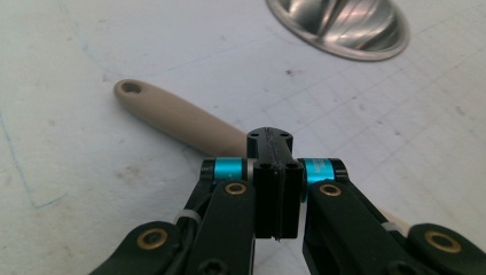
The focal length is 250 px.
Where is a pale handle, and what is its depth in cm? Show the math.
Pixel: (159, 107)
Edges: (172, 136), (189, 103)
Span in pixels = √((189 - 172)² + (136 - 103)²) = 37 px
Physical span ≈ 2.0 cm
Distance = focal length × physical span / span in pixels = 250 × 2.0 / 37 = 13.5 cm
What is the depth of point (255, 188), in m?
0.07
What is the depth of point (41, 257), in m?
0.10
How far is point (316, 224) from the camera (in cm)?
6.3
